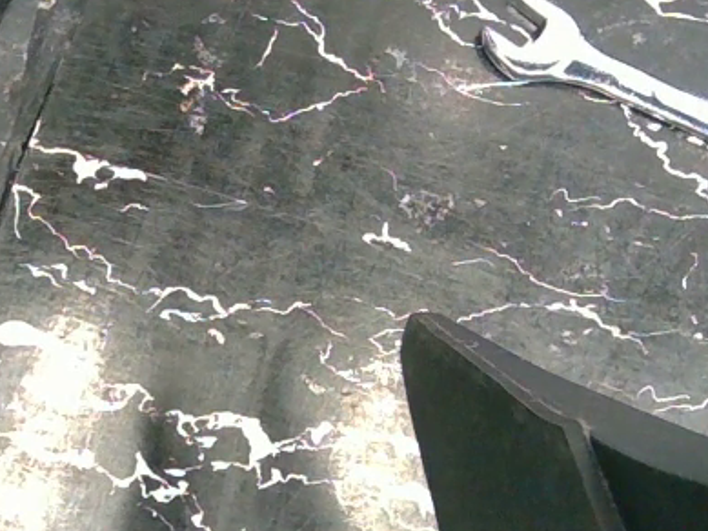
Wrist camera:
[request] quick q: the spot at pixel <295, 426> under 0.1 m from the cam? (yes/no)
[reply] No.
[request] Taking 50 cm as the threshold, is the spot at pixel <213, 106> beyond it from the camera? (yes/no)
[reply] No.
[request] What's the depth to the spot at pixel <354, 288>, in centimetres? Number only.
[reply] 27.5
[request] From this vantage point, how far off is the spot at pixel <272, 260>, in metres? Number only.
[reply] 0.273
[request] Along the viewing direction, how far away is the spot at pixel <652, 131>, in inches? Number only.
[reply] 12.0
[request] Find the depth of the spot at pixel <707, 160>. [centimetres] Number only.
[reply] 30.5
